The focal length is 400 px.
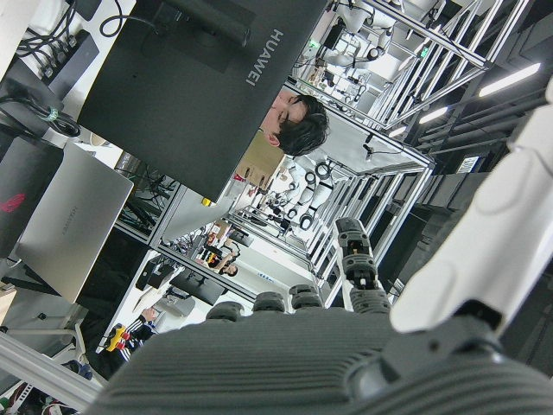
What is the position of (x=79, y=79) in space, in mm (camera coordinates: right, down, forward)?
(-415, -274, 835)

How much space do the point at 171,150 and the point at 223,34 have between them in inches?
8.58

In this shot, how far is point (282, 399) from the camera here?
0.075m

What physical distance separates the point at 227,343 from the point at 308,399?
0.024m

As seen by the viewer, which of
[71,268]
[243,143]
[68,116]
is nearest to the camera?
[243,143]

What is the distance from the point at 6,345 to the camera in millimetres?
567

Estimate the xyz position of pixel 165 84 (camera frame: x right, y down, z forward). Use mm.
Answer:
(-203, -228, 724)

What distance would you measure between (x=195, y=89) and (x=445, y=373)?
714 millimetres

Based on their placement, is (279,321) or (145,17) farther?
(145,17)

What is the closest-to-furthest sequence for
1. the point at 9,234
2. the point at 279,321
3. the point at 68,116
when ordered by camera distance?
1. the point at 279,321
2. the point at 68,116
3. the point at 9,234

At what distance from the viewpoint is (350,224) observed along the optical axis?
219 millimetres

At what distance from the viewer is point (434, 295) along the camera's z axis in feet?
0.267

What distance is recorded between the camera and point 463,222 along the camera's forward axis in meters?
0.086

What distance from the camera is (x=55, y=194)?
3.044 ft

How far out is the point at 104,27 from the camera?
82.5cm

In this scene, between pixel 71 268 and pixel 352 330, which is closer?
pixel 352 330

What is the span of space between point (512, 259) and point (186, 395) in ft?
0.226

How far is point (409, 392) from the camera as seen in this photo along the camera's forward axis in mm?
69

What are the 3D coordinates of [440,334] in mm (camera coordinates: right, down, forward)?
(31, 23, 75)

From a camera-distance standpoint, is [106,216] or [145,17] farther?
[106,216]

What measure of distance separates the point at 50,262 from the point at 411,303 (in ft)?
3.332

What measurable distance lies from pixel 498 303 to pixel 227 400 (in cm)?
5.5

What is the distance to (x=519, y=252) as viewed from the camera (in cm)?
7.7
